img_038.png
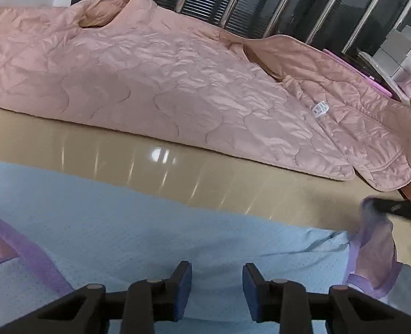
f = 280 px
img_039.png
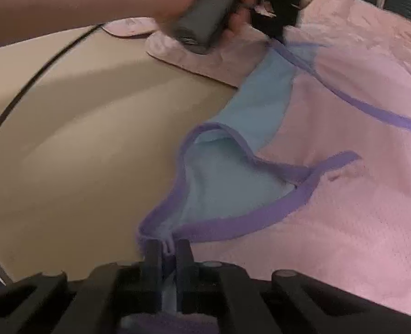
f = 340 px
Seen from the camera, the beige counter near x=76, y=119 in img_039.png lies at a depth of 27.3 cm.
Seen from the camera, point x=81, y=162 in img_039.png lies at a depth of 23.0 cm.
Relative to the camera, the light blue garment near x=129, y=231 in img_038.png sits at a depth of 17.1 cm.
